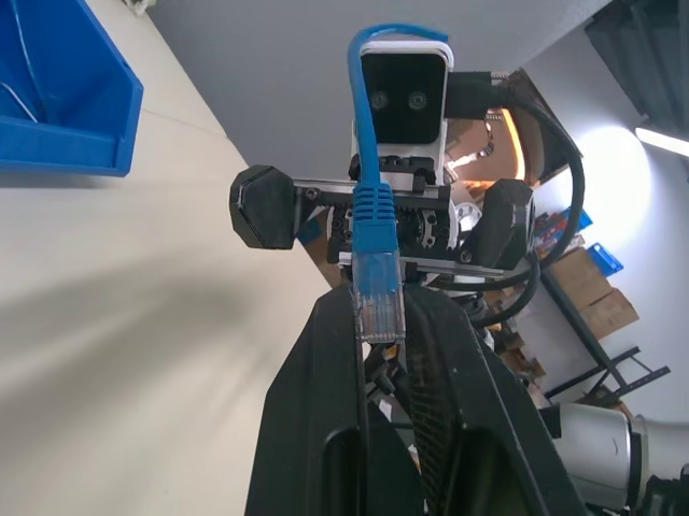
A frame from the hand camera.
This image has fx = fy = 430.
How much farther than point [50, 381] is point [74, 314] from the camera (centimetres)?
3.4 cm.
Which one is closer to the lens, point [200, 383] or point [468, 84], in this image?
Point [468, 84].
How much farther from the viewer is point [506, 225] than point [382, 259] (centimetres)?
6.9 cm.
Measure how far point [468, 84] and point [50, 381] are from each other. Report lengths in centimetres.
24.2 cm.
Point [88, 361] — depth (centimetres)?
22.8 cm.
